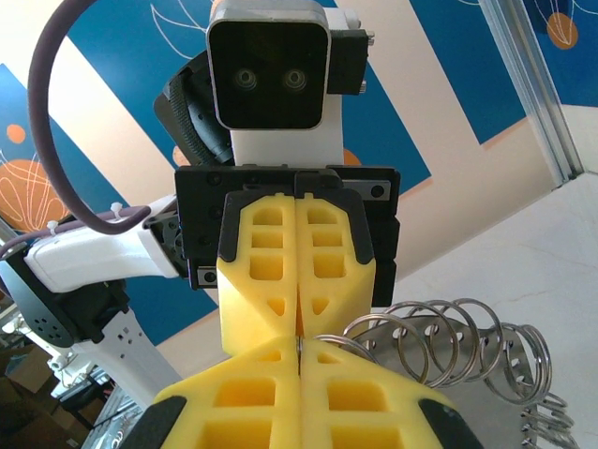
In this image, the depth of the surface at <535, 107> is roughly 0.682 meters.
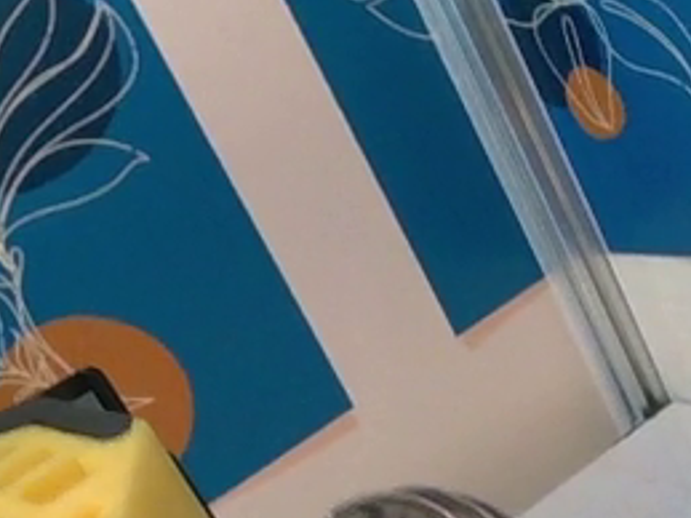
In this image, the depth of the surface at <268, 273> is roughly 0.823 meters.
